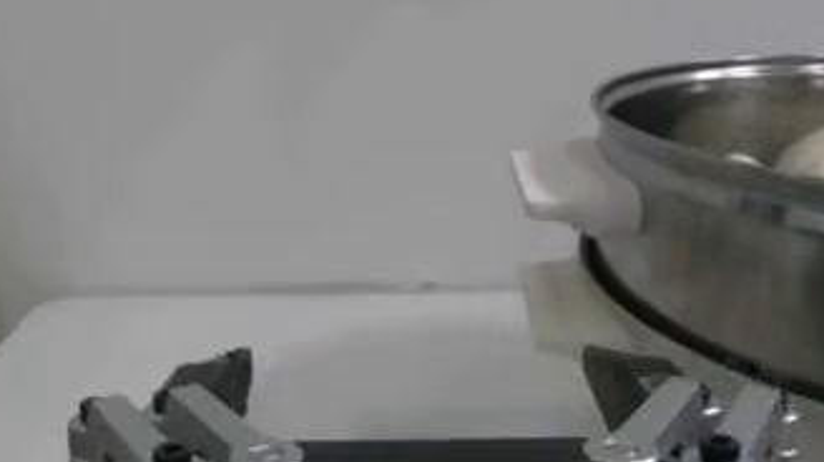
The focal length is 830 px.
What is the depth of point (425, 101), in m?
0.663
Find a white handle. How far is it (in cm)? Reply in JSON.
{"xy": [579, 194], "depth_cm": 32.6}
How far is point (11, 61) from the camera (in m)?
0.664
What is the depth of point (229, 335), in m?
0.637
